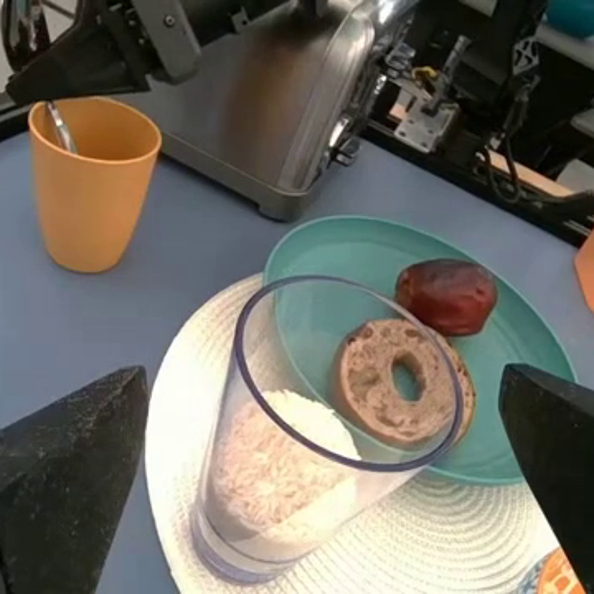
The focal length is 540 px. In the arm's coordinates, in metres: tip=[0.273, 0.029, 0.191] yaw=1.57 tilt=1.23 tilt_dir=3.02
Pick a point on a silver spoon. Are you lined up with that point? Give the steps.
Silver spoon: pixel (63, 134)
Where the gripper would land, going straight down: below the picture
Error right in the picture ≈ -0.119 m
Error up in the picture ≈ 0.262 m
Picture right, in the arm's axes = (cos(yaw), sin(yaw)) = (cos(1.57), sin(1.57)) = (0.001, 1.000)
Picture up, in the arm's axes = (-sin(yaw), cos(yaw)) = (-1.000, 0.001)
Move = error right · picture right + error up · picture up = -0.119 · (0.001, 1.000) + 0.262 · (-1.000, 0.001) = (-0.262, -0.119) m
New position = tip + move = (0.273, 0.029) + (-0.262, -0.119) = (0.011, -0.090) m
Length of the move = √((-0.262)² + (-0.119)²) = 0.288 m
Lined up (within 0.02 m)? 0.288 ≥ 0.02, so no
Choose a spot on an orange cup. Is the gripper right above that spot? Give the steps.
Orange cup: pixel (93, 182)
Where the gripper would land, going straight down: below the picture
Error right in the picture ≈ -0.090 m
Error up in the picture ≈ 0.224 m
Picture right, in the arm's axes = (cos(yaw), sin(yaw)) = (cos(1.57), sin(1.57)) = (0.001, 1.000)
Picture up, in the arm's axes = (-sin(yaw), cos(yaw)) = (-1.000, 0.001)
Move = error right · picture right + error up · picture up = -0.090 · (0.001, 1.000) + 0.224 · (-1.000, 0.001) = (-0.224, -0.090) m
New position = tip + move = (0.273, 0.029) + (-0.224, -0.090) = (0.049, -0.061) m
Length of the move = √((-0.224)² + (-0.090)²) = 0.241 m
Lined up (within 0.02 m)? 0.241 ≥ 0.02, so no
